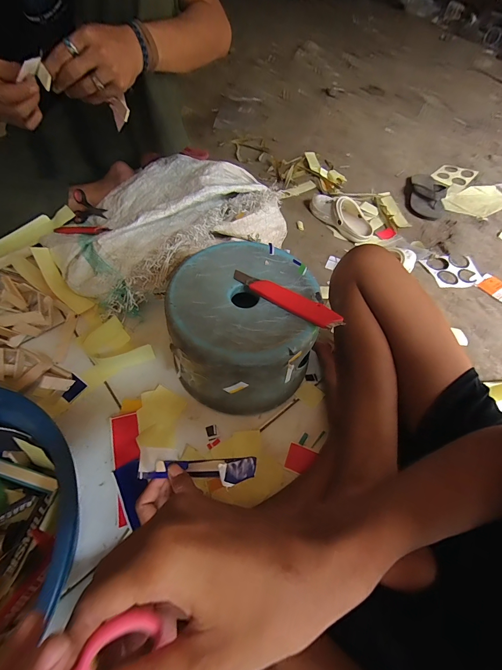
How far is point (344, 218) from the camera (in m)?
0.957
